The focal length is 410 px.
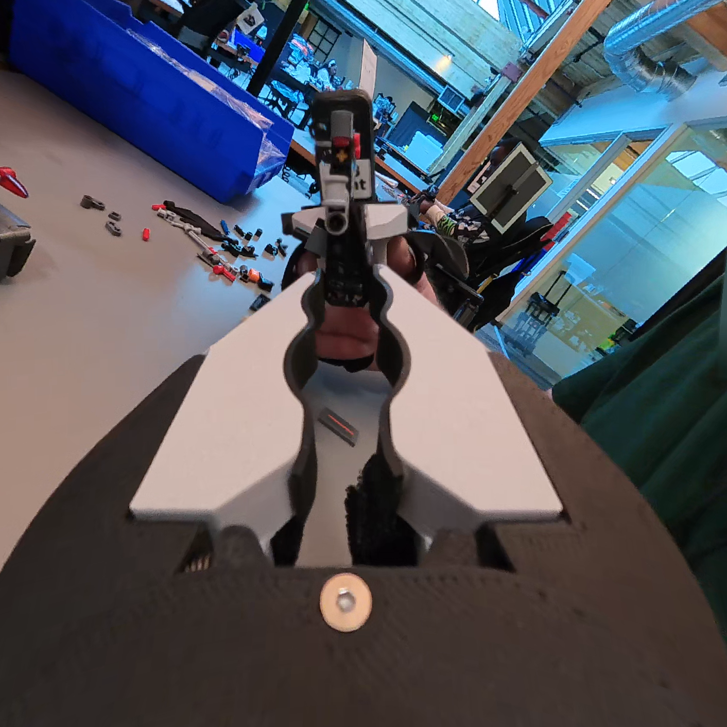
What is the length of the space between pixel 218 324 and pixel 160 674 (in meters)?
0.287

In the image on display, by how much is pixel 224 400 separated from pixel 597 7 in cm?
469.9

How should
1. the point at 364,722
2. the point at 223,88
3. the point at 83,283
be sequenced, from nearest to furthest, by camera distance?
the point at 364,722, the point at 83,283, the point at 223,88

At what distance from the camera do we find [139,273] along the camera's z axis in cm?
29.6

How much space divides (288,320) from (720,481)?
0.967 ft

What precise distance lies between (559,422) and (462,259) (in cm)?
64.9

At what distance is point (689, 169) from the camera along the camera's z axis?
3.761 meters

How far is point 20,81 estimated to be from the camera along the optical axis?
1.284ft

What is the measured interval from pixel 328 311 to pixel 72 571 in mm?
243

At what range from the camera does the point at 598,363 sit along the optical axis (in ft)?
1.424

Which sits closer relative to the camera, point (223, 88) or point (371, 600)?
point (371, 600)

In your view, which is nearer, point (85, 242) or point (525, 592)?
point (525, 592)

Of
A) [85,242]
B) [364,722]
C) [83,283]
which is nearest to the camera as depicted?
[364,722]

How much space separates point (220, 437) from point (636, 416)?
35.1 centimetres

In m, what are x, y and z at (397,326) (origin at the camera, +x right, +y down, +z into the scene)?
(0.008, -0.010, 0.103)

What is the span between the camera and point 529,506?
67mm

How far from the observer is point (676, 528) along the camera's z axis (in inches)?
10.67

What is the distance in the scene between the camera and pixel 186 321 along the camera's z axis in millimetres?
292

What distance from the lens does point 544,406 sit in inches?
3.28

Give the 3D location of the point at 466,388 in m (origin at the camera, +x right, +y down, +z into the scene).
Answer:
(0.021, 0.004, 0.087)

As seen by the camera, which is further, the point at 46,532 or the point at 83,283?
the point at 83,283

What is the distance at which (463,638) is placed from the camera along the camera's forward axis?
0.051 metres

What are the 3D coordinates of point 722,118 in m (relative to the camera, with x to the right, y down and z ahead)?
(2.751, -1.901, 3.068)
